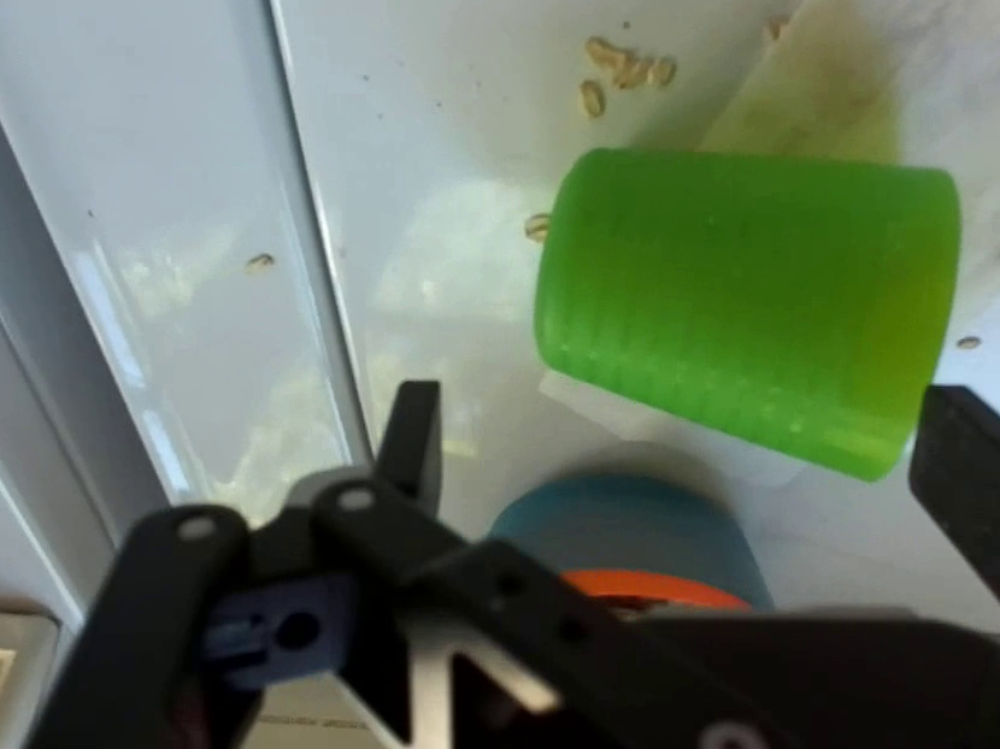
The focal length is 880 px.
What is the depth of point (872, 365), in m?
0.176
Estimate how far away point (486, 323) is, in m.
0.279
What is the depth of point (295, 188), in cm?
26.1
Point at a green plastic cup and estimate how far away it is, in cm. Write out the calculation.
Location: (750, 271)
Edge pixels: (546, 242), (944, 334)
Span in the image = √((944 - 546)² + (334 - 242)²) = 408 px
Real span ≈ 8.3 cm
Depth = focal length · real span / span in the image = 880 · 8.3 / 408 = 17.9 cm
